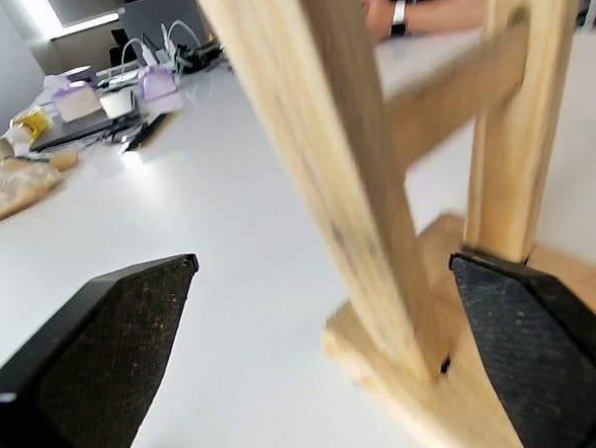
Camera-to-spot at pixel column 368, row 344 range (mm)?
171 millimetres
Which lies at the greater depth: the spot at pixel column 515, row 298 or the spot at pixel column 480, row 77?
the spot at pixel column 480, row 77
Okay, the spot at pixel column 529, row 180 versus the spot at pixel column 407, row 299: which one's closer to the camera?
the spot at pixel column 407, row 299
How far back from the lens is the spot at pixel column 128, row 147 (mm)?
621 millimetres
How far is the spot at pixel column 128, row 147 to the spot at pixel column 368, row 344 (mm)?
620 millimetres
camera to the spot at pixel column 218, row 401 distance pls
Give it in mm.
189 millimetres
